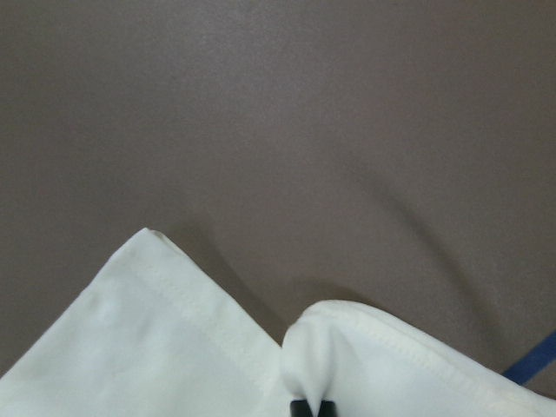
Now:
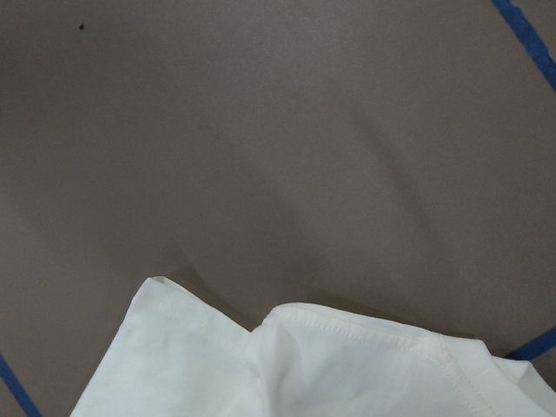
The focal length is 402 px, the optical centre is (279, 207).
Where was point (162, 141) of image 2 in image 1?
[75, 82]
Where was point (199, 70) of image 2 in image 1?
out of view
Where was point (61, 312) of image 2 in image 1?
out of view
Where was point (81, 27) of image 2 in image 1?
out of view
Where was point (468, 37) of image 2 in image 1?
out of view
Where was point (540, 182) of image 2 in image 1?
out of view
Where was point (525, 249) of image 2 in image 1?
out of view
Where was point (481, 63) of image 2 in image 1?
out of view
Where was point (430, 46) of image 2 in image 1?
out of view
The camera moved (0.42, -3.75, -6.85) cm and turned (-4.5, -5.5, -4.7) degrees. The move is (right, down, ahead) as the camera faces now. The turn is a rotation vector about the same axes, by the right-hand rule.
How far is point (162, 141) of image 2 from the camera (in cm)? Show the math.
In image 1: (75, 82)
Lens distortion: small
Without the rotation = (75, 82) rotated by (4.5, 5.5, 4.7) degrees = (128, 38)
Disparity in y = 38 - 141 = -103 px
Pixels from centre = 38 - 207 = -169 px
Depth = (focal length * move down - pixels from centre * move ahead) / disparity = (402 * (-3.75) - (-169) * (-6.85)) / (-103) = (-1507.5 - 1157.65) / (-103) = -2665.15 / (-103) = 25.9 cm
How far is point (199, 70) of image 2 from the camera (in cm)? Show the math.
In image 1: out of view, so can't triangulate
Depth: about 25.3 cm
